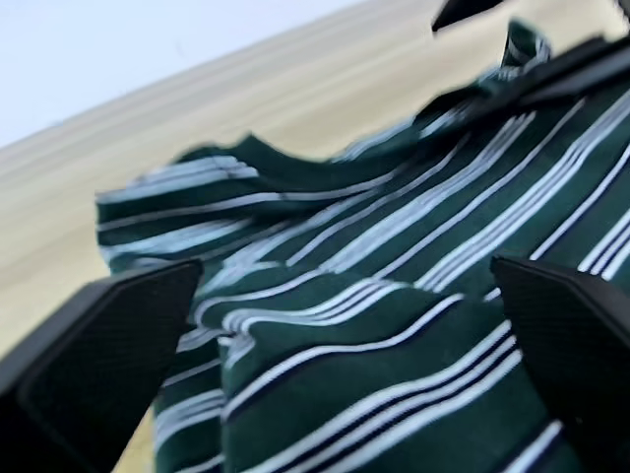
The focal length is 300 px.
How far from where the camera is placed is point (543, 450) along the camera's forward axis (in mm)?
86

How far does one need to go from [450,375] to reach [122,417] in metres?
0.098

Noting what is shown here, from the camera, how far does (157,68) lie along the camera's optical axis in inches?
17.63

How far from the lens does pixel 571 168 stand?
0.180 meters

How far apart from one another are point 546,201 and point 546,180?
1.8cm

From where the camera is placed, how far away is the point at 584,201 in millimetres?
165

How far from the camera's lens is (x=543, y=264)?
0.074m

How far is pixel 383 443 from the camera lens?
0.300 ft

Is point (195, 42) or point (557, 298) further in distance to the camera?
point (195, 42)

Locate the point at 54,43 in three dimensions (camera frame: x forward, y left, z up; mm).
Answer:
(384, 356, 274)

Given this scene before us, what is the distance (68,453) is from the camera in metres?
0.049

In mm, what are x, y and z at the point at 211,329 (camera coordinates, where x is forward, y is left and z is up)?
(133, 50, -35)

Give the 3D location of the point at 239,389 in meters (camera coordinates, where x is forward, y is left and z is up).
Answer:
(0.109, 0.031, -0.051)

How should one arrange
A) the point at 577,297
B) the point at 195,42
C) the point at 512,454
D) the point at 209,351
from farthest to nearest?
1. the point at 195,42
2. the point at 209,351
3. the point at 512,454
4. the point at 577,297

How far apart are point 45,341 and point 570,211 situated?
0.217 m

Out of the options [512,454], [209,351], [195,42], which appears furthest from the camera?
[195,42]

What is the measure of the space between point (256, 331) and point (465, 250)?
0.374 ft

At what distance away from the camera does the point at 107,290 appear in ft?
0.202

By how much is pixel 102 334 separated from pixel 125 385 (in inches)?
0.52

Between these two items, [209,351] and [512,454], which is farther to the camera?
[209,351]

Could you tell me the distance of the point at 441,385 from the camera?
0.104 metres

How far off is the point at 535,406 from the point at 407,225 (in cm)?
10.7

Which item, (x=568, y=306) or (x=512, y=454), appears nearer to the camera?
(x=568, y=306)
